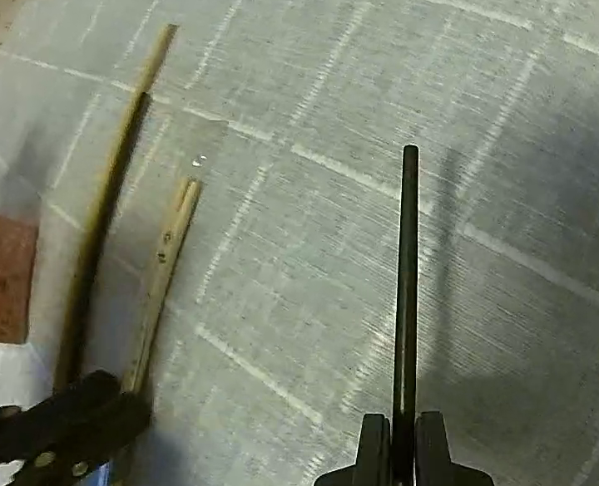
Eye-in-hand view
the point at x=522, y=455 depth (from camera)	12 centimeters
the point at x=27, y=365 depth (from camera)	25 centimeters
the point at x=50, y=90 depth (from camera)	30 centimeters
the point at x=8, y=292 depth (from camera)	25 centimeters
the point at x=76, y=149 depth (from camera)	26 centimeters
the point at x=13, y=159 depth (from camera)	31 centimeters
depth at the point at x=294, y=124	18 centimeters
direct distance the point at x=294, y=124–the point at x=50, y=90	21 centimeters
